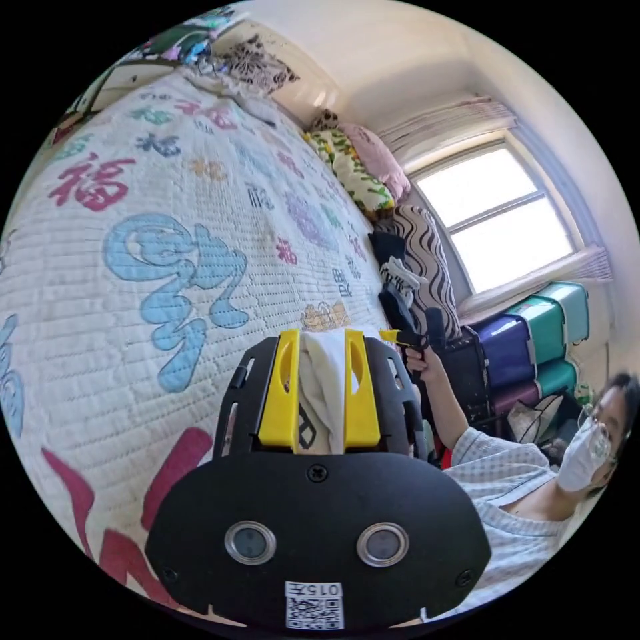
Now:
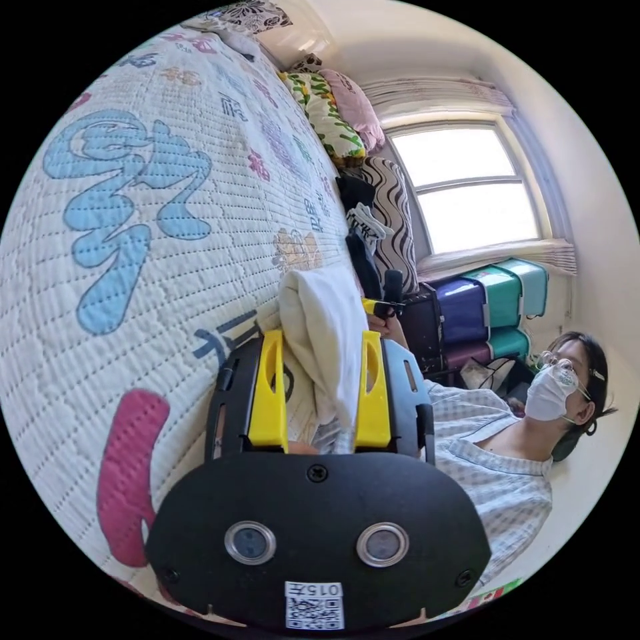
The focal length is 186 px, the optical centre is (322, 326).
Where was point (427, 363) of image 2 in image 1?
[473, 411]
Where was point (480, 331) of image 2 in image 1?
[526, 370]
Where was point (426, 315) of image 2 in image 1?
[470, 360]
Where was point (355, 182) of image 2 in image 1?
[384, 236]
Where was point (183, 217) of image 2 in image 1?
[227, 311]
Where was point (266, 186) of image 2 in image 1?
[294, 269]
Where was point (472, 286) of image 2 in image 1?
[515, 322]
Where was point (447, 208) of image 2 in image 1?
[481, 243]
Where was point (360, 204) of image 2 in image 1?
[392, 257]
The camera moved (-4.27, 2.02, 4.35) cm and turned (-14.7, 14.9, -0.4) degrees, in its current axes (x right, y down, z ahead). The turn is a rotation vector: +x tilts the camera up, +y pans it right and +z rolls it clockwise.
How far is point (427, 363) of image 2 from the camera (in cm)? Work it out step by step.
In image 1: (473, 411)
Lens distortion: too large to triangulate
Depth ~ 120.2 cm
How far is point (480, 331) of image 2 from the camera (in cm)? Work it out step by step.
In image 1: (526, 370)
Lens distortion: too large to triangulate
Depth ~ 103.7 cm
